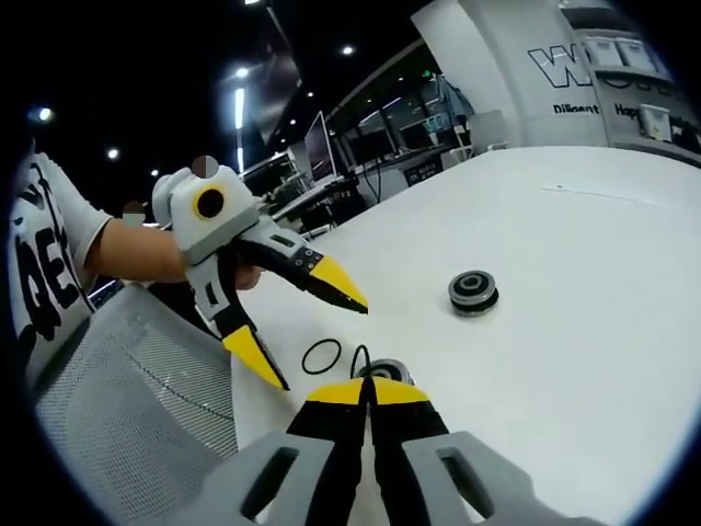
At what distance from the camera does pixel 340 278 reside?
0.158 meters

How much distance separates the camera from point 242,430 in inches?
5.97

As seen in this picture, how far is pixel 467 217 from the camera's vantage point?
0.341 m

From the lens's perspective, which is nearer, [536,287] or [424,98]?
[536,287]

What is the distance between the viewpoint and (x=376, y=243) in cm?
40.1

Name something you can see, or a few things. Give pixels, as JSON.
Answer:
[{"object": "loose rubber ring", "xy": [320, 355]}, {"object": "thin black rubber ring", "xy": [360, 355]}]

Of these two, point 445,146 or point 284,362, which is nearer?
point 284,362

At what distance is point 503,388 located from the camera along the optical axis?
10.7cm

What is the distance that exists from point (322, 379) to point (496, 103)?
2571mm

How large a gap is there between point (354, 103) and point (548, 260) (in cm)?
512.3

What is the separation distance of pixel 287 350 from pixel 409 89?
417.3cm

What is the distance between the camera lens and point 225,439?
0.159 m

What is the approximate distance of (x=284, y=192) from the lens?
3.733 m

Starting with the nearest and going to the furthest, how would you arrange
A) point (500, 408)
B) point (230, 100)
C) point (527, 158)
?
1. point (500, 408)
2. point (527, 158)
3. point (230, 100)

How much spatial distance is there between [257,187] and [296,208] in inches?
167.34

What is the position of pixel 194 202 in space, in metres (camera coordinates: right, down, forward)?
(-0.122, -0.050, 0.134)

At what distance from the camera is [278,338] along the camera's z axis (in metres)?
0.266

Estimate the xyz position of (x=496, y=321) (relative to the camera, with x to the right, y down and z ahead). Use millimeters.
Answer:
(105, 40, 154)
